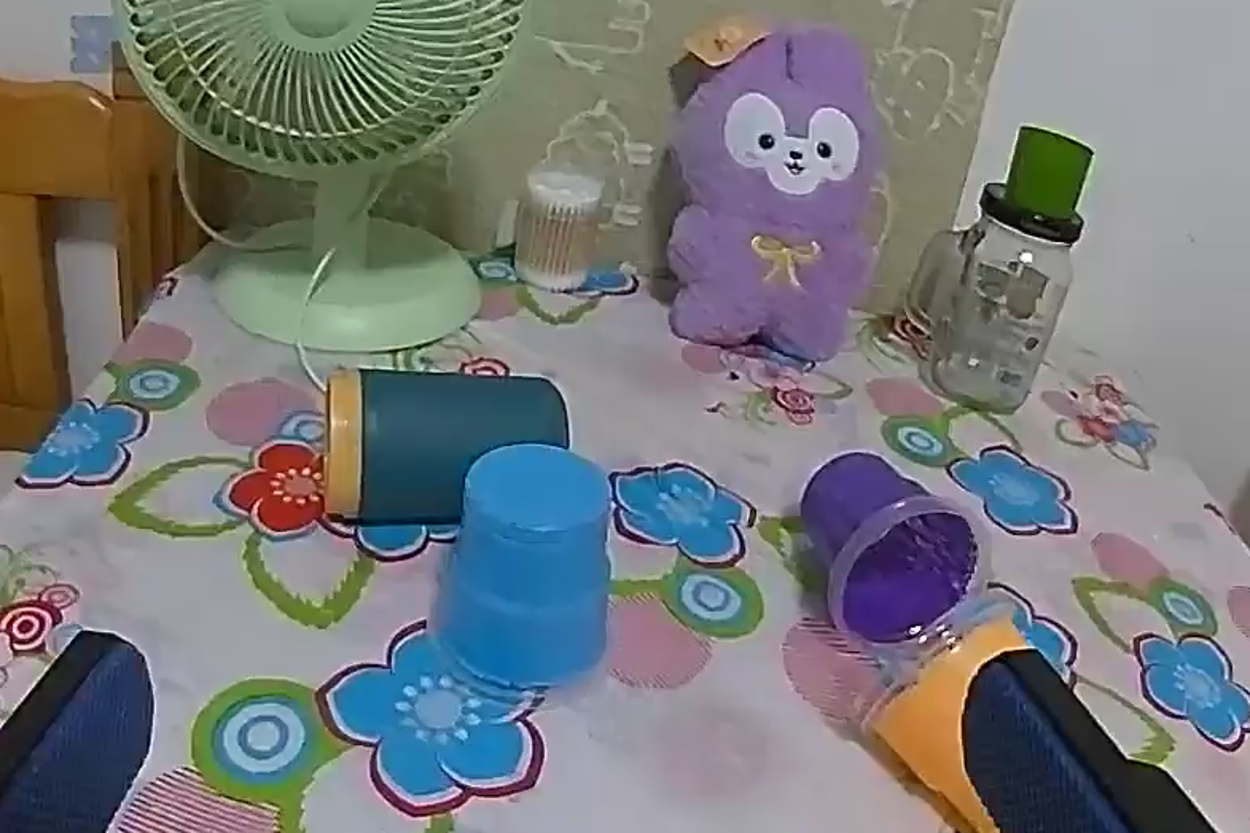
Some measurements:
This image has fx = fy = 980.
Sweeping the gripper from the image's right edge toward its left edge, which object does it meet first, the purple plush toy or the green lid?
The green lid.
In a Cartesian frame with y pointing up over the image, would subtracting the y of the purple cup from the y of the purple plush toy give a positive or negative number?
Positive.
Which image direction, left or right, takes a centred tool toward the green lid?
Right.
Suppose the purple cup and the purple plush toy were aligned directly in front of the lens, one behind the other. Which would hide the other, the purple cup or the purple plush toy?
The purple cup.
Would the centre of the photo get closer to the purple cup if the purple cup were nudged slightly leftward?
Yes.
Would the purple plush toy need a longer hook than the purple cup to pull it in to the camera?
Yes.
